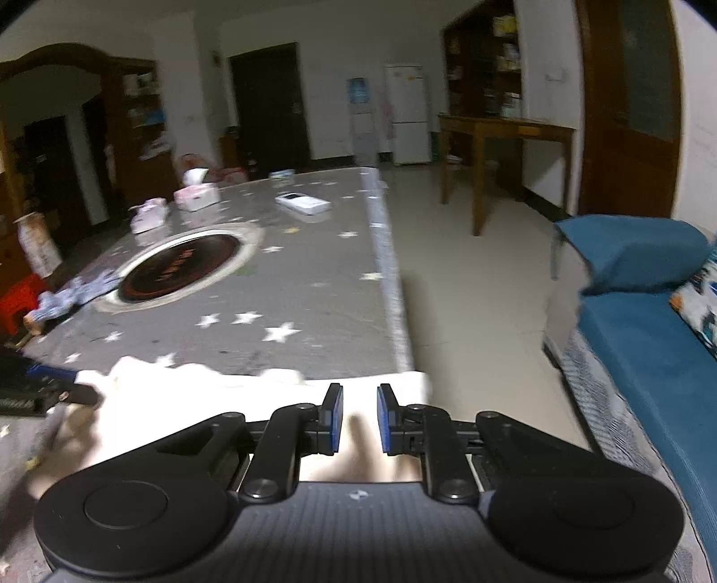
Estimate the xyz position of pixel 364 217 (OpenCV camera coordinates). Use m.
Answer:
(0.012, -0.161, 0.562)

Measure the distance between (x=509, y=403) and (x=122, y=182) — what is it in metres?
4.272

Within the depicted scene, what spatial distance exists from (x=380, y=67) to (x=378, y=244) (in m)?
4.713

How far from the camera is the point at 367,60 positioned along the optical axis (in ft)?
12.217

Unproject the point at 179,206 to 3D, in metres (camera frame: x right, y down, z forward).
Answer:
(-0.514, -0.302, 0.832)

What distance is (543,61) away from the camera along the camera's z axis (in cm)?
170.7

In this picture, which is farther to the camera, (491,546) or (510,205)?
(510,205)

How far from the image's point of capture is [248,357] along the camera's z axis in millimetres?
285

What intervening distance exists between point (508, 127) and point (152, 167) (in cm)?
379.9

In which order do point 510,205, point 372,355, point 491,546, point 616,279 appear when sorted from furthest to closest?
1. point 510,205
2. point 616,279
3. point 372,355
4. point 491,546

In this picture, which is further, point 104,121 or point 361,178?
point 104,121

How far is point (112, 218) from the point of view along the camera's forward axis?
146.71 inches

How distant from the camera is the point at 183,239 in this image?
612mm

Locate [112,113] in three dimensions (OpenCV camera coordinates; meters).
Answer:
(-2.797, -2.248, 2.504)

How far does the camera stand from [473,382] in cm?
110.2

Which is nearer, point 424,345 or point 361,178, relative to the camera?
point 361,178

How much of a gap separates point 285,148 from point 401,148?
5.523 ft

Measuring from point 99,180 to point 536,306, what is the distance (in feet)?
17.221

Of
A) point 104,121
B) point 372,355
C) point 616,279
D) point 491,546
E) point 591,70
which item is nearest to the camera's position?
point 491,546

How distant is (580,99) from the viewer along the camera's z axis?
58.04 inches

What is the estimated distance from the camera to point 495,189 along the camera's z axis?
3045 millimetres

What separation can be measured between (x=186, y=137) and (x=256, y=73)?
1.446 metres

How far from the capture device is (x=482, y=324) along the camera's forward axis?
1.362 metres
